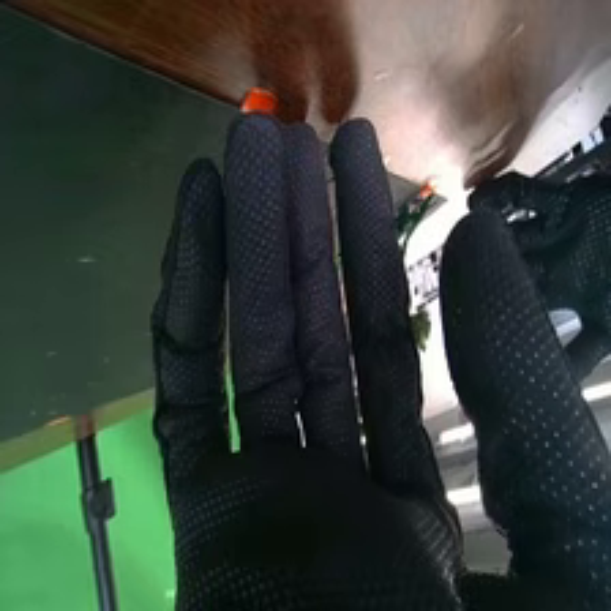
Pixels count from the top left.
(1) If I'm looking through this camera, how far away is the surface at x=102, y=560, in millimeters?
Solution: ~404mm
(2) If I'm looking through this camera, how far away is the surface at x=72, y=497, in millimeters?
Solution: ~1012mm
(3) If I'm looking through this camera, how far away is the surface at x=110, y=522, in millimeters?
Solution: ~1075mm
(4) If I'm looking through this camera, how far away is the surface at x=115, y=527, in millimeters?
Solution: ~1084mm
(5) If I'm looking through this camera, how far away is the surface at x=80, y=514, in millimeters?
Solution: ~1021mm
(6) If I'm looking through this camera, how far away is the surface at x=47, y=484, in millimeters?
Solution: ~971mm
